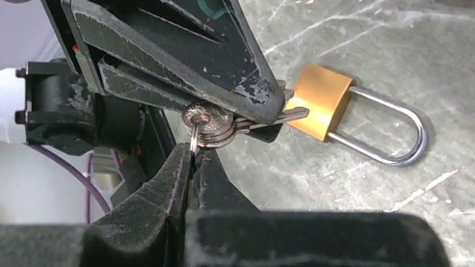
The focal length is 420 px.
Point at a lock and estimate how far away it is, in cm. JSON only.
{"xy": [325, 88], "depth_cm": 34.6}
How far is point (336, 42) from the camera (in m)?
0.366
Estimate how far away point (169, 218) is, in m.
0.081
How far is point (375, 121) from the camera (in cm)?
32.9
